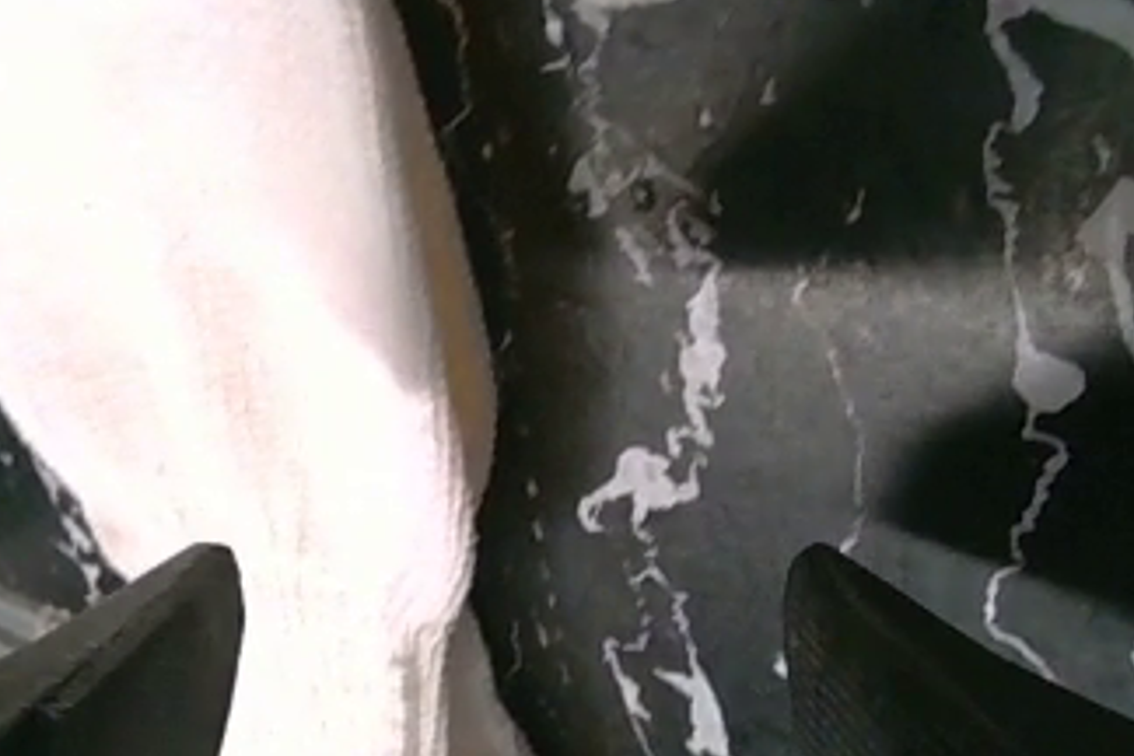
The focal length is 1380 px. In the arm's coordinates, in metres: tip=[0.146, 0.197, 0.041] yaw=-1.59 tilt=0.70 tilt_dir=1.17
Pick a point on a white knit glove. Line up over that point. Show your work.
White knit glove: pixel (106, 61)
Spot straight below the gripper: (673, 440)
Error right in the picture ≈ -0.079 m
Error up in the picture ≈ 0.035 m
Picture right, in the arm's axes = (cos(yaw), sin(yaw)) = (cos(-1.59), sin(-1.59)) = (-0.019, -1.000)
Picture up, in the arm's axes = (-sin(yaw), cos(yaw)) = (1.000, -0.019)
Move = error right * picture right + error up * picture up = -0.079 * (-0.019, -1.000) + 0.035 * (1.000, -0.019) = (0.037, 0.078) m
Target = tip + move = (0.146, 0.197) + (0.037, 0.078) = (0.183, 0.275) m
Distance to move = sqrt(0.037^2 + 0.078^2) = 0.086 m
Lined up to begin with (within 0.02 m)? 0.086 >= 0.02, so no
